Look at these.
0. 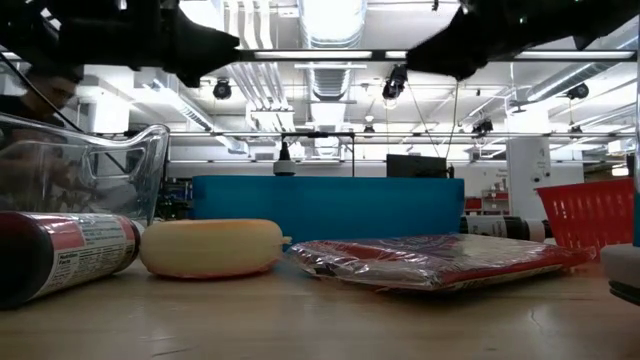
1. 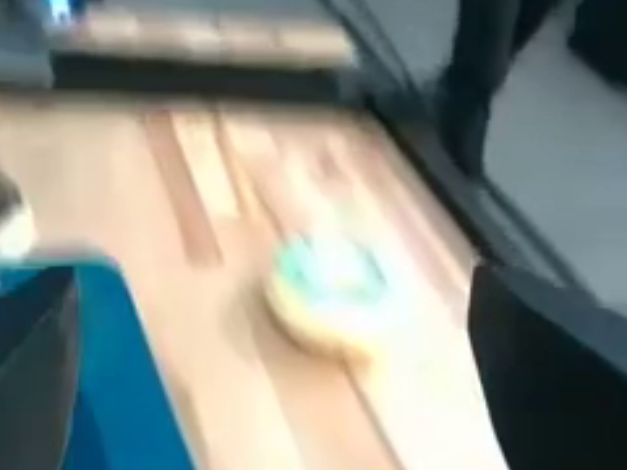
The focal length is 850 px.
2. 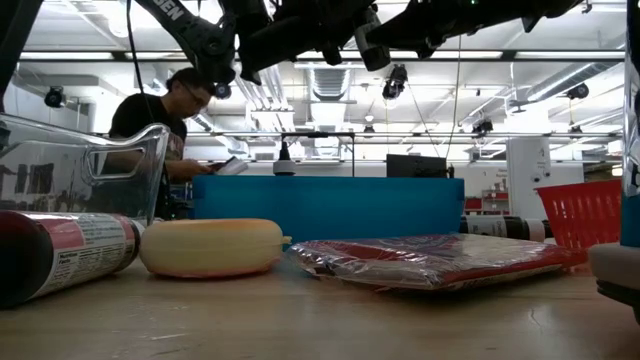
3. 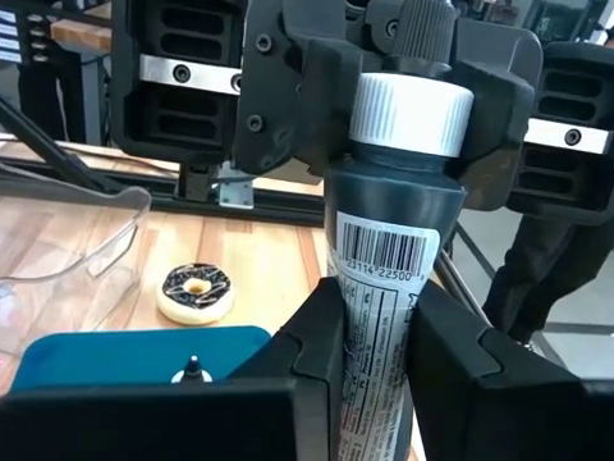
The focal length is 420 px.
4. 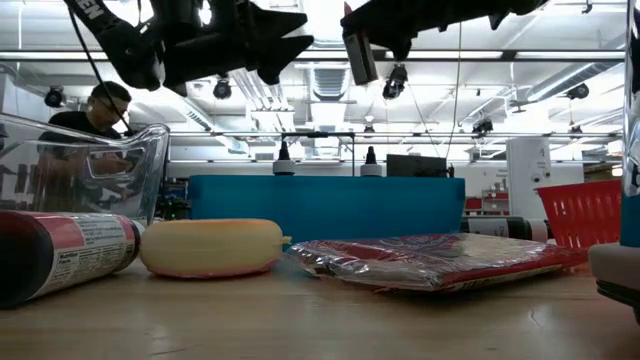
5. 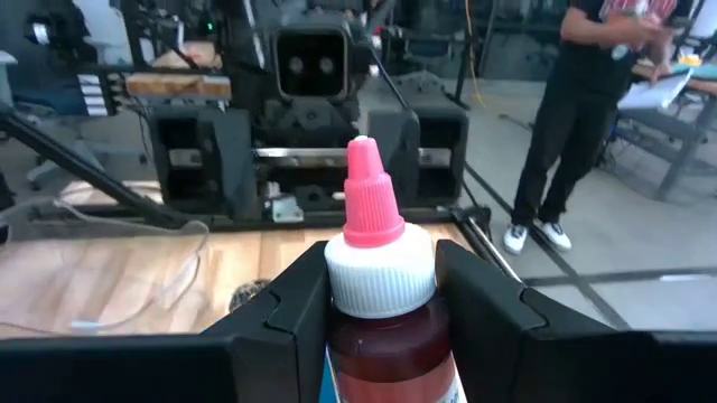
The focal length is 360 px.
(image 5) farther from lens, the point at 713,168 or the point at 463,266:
point at 713,168
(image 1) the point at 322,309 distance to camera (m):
0.475
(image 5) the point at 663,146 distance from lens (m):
2.783
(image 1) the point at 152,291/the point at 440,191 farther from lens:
point at 440,191
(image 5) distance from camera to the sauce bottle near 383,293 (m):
0.081
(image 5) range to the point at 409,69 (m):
4.792
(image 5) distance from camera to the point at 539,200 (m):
2.037
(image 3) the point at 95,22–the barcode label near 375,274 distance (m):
1.792
